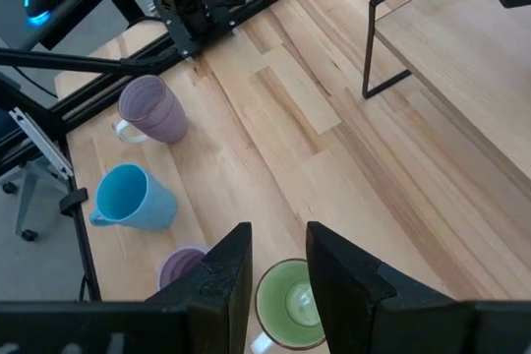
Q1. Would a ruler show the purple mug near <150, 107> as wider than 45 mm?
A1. Yes

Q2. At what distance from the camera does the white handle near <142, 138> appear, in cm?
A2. 56.2

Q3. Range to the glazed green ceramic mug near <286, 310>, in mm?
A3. 408

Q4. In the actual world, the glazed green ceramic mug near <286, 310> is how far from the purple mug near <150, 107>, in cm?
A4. 37.0

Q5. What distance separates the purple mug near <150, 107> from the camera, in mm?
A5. 519

